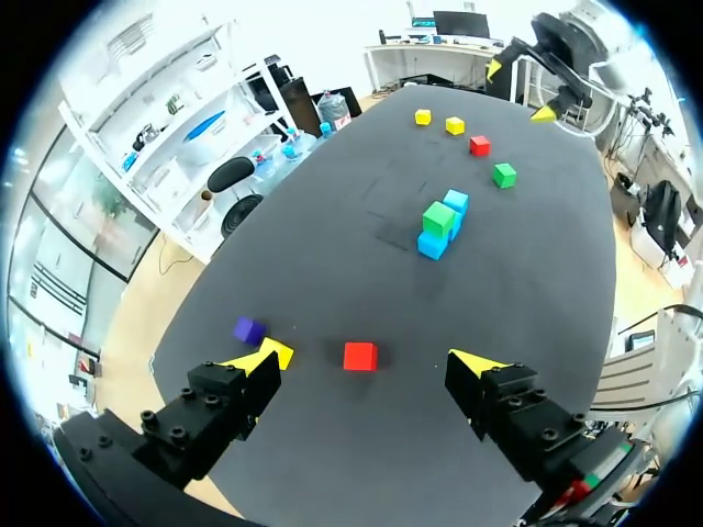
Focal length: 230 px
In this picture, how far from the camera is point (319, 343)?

around 27.9cm

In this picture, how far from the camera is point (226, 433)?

around 5.2cm

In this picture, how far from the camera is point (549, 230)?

around 27.2cm

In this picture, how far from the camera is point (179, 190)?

around 100.5cm

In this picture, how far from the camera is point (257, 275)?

around 35.7cm

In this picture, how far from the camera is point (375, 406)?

around 22.7cm

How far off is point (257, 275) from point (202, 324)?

around 14.8cm

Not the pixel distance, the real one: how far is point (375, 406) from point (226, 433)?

around 21.0cm

